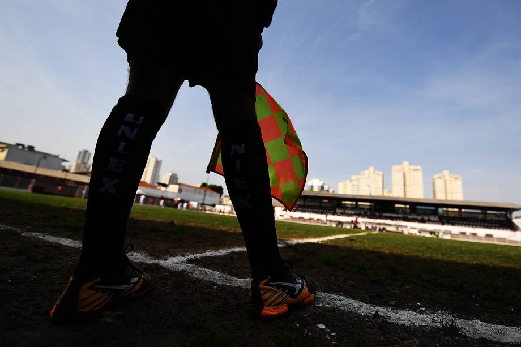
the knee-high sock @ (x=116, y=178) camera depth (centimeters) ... 58
